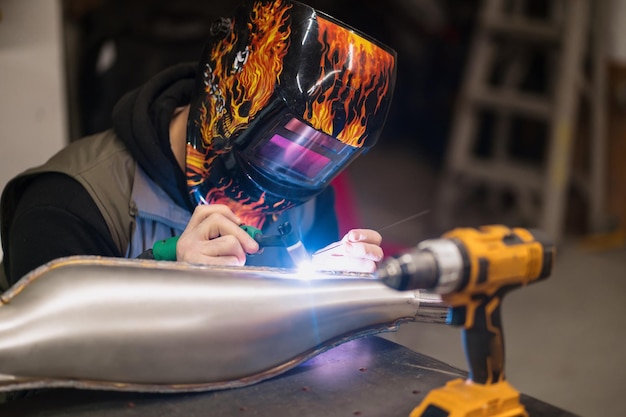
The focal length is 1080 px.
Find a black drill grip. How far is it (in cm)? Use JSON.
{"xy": [485, 340], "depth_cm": 125.6}
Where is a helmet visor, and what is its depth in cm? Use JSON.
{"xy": [298, 154], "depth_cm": 153.3}
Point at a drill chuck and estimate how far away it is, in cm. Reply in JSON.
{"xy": [426, 268], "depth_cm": 117.6}
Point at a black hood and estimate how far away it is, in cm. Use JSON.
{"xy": [154, 127], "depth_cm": 166.5}
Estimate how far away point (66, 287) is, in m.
1.29
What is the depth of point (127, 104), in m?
1.69
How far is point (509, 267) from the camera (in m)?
1.22
